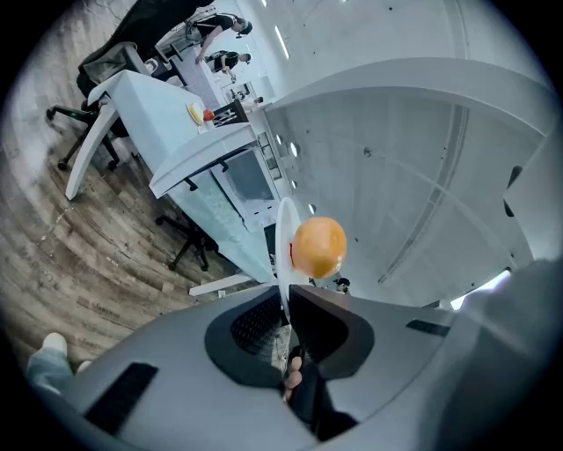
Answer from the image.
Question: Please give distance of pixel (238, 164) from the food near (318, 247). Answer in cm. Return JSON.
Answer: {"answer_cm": 57.9}

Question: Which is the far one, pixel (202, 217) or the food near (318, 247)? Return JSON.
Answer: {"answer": "pixel (202, 217)"}

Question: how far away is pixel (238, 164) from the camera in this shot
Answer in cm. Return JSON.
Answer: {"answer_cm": 56.9}

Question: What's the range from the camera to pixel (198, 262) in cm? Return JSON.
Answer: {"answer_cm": 118.8}

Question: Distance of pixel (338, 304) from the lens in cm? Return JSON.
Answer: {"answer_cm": 7.2}

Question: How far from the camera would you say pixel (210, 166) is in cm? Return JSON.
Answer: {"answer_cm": 50.5}

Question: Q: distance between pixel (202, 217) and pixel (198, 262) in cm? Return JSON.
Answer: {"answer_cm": 99.3}

